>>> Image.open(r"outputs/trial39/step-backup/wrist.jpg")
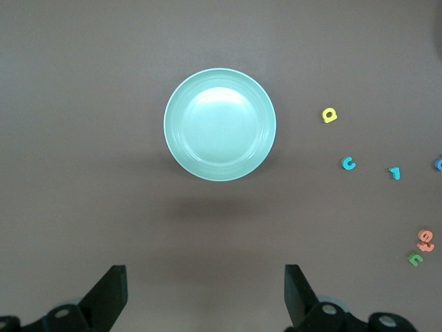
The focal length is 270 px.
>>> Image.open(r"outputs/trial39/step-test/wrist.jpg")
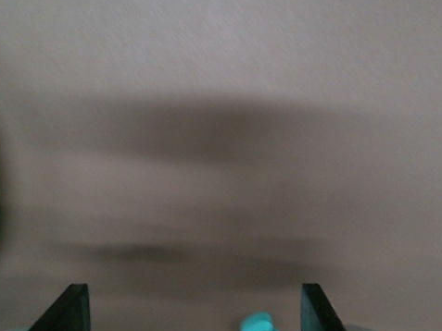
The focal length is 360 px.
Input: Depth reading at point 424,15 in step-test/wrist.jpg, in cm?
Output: Looks like 18 centimeters.
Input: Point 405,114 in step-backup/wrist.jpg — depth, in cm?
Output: Close to 50 centimeters.
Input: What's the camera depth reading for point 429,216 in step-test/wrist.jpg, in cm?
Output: Close to 20 centimeters.
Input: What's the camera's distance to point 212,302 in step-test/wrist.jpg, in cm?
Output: Depth: 21 centimeters.
